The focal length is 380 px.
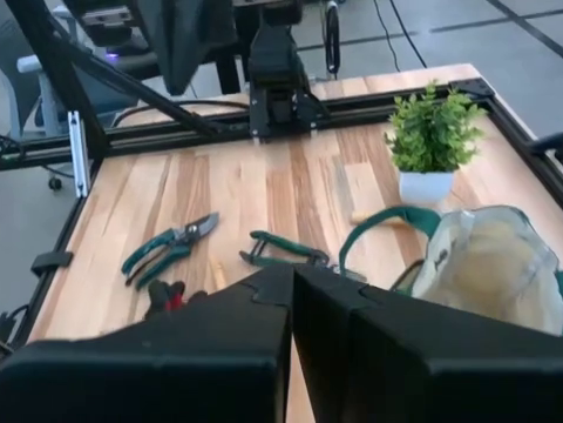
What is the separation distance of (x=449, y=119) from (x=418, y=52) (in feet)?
8.430

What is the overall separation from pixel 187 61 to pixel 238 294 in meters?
0.238

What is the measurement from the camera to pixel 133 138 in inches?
29.43

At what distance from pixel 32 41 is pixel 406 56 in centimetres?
258.8

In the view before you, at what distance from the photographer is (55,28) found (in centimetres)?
56.1

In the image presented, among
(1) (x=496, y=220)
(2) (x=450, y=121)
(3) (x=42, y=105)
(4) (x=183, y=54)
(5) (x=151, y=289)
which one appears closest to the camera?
(4) (x=183, y=54)

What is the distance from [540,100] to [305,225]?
2262 mm

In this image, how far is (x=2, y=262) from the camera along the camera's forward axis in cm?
164.8

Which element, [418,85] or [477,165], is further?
[418,85]

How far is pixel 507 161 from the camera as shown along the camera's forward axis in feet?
2.025

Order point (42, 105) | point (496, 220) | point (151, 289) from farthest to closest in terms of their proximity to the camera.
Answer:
point (42, 105) > point (151, 289) > point (496, 220)

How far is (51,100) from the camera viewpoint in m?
1.430

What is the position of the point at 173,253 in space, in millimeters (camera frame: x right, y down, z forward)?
(-155, 59, 534)

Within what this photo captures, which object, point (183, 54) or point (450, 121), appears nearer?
point (183, 54)

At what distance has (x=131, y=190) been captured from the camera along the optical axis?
655 mm

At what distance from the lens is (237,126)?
72.7 centimetres

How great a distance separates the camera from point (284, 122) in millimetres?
711

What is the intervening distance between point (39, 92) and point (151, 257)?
4.591ft

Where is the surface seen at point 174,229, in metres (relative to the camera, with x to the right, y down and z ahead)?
(-0.161, 0.027, 0.560)

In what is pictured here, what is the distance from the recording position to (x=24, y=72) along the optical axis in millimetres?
1296

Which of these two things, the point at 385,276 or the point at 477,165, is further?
the point at 477,165

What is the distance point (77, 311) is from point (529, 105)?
2.469 m

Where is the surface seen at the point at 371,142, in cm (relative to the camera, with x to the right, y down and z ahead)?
(15.7, -12.1, 68.5)
